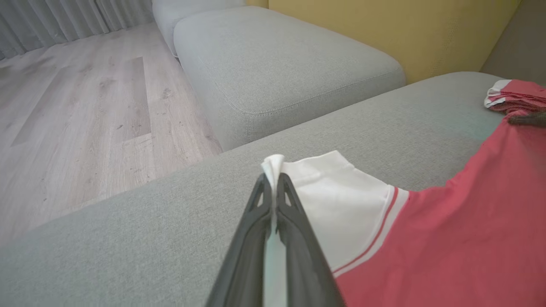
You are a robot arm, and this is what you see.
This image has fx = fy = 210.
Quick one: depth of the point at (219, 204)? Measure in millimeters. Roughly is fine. Around 254 millimeters.
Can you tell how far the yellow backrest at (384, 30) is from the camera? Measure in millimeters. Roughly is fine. Around 665 millimeters.
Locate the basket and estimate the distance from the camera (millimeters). Can't see any basket.
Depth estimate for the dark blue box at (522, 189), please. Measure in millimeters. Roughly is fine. Not in frame.
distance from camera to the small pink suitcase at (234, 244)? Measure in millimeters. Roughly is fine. Can't see any small pink suitcase.
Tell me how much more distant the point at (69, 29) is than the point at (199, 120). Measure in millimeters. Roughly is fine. Around 1324 millimeters.
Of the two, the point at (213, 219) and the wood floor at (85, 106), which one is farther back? The wood floor at (85, 106).
